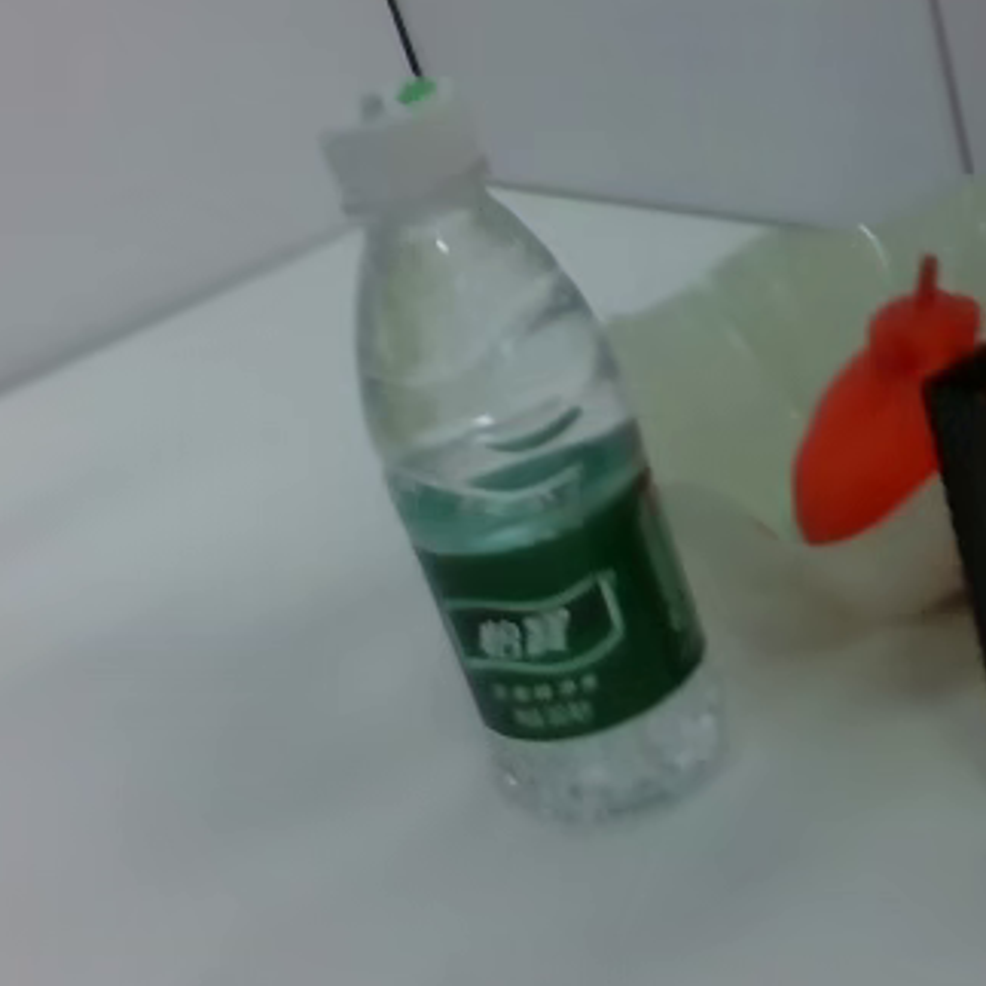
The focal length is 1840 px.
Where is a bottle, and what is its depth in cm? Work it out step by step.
Position in the image: (493, 401)
Edges: (382, 98), (640, 806)
Size in the image = √((640 − 382)² + (806 − 98)²) = 754 px
Physical size ≈ 17.7 cm
Depth = focal length × physical size ÷ size in the image = 1840 × 17.7 ÷ 754 = 43.2 cm
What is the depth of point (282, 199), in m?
0.968
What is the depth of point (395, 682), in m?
0.547
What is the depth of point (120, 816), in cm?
52.4
